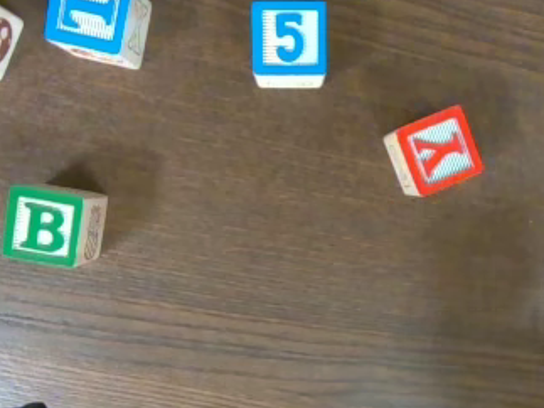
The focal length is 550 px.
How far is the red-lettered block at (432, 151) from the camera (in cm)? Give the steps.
Physical size ≈ 3.0 cm
Edge pixels: (420, 120), (447, 187)
Apparent size = √((447 − 420)² + (187 − 120)²) = 72 px
Distance from the camera = focal length × physical size / apparent size = 550 × 3.0 / 72 = 22.9 cm
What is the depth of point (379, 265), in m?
0.26
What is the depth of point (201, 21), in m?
0.24
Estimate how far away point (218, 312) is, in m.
0.26
